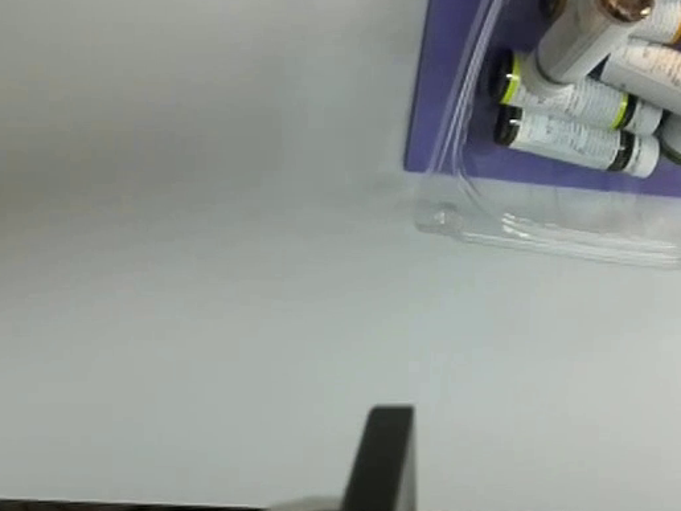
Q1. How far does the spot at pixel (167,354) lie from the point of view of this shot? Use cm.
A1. 61 centimetres.

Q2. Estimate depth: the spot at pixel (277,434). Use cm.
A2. 68 centimetres.

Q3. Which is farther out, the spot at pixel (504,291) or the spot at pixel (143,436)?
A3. The spot at pixel (143,436).

